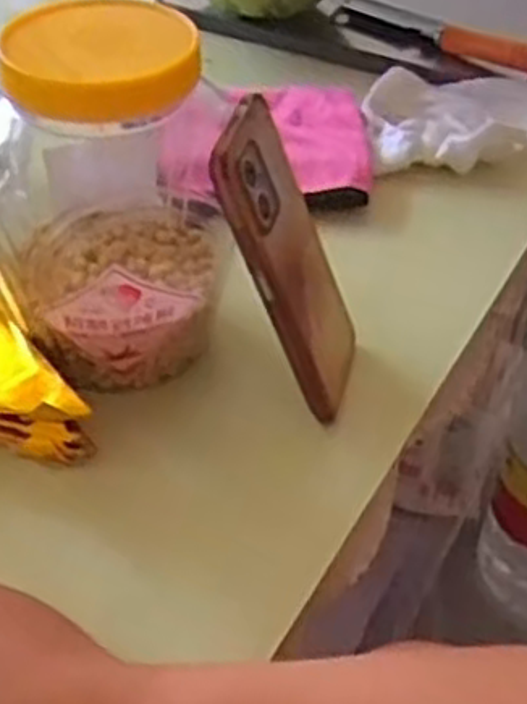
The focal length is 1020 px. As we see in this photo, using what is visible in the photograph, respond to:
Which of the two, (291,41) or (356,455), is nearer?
(356,455)

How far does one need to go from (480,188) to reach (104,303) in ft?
1.125

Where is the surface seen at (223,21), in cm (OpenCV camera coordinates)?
(-3.4, -29.1, 87.4)

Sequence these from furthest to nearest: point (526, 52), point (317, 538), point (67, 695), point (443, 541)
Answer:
point (443, 541) → point (526, 52) → point (317, 538) → point (67, 695)

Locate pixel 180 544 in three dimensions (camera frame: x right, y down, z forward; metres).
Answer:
(-0.041, 0.094, 0.511)

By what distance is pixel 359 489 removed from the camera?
20.57 inches

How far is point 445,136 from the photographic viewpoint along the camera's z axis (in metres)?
0.739

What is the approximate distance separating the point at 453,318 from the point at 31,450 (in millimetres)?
310

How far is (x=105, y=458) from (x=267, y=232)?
14.4 centimetres

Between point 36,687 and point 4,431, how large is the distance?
0.609 ft

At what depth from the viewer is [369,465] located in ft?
1.736

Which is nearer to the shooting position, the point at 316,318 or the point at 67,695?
the point at 67,695

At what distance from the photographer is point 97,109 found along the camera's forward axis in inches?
17.50

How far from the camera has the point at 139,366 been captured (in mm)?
540

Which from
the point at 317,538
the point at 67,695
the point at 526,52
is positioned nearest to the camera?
the point at 67,695

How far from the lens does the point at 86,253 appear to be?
1.826 ft

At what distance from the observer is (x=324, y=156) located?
70.0 centimetres

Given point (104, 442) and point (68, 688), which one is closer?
point (68, 688)

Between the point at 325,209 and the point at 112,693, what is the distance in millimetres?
395

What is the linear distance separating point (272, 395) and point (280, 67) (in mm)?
397

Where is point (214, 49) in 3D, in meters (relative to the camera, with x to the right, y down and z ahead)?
(-0.042, -0.262, 0.862)

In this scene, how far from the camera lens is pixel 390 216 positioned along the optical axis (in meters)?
0.699

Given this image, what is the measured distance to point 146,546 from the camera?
1.672 ft
